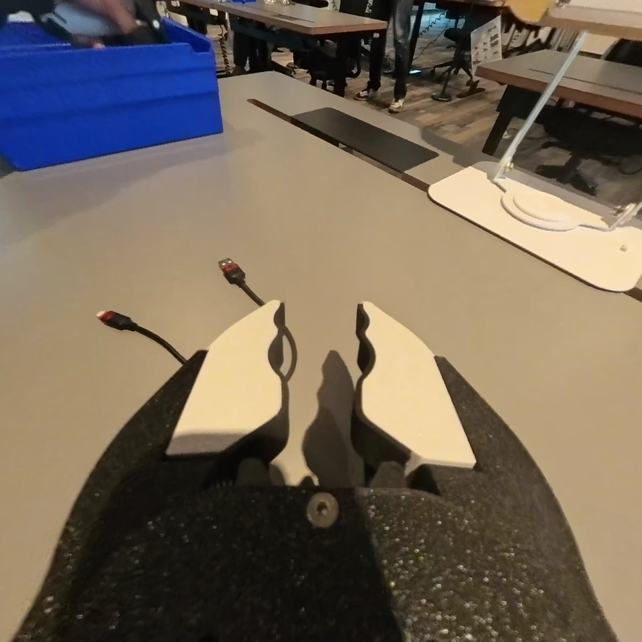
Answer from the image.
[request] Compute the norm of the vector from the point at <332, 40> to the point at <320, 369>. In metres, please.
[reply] 2.778 metres
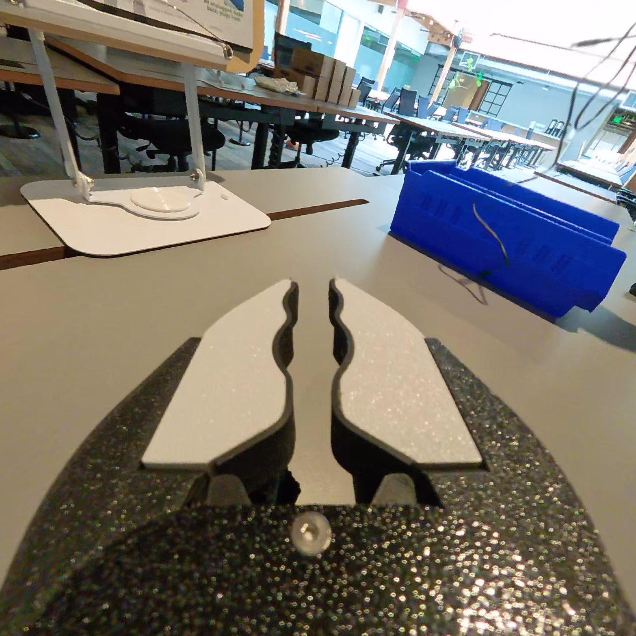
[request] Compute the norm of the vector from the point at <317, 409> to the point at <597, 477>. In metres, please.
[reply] 0.206 metres
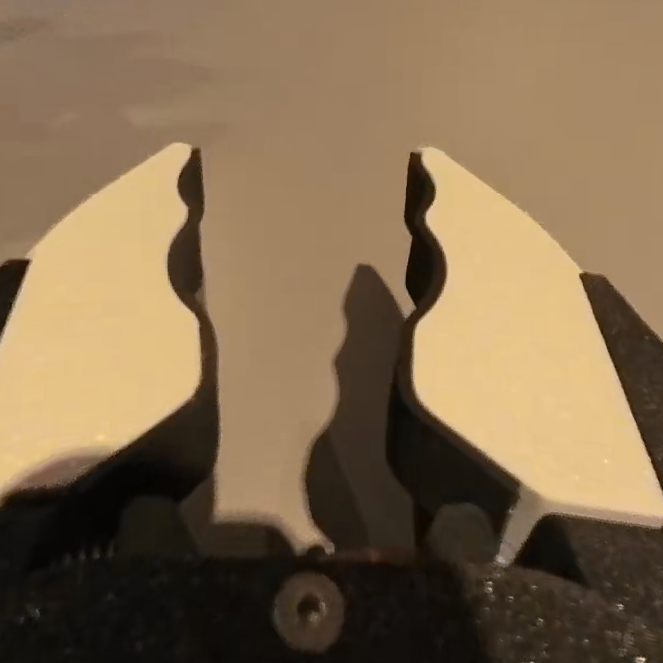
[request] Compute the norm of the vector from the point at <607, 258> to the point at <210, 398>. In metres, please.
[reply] 0.167 metres
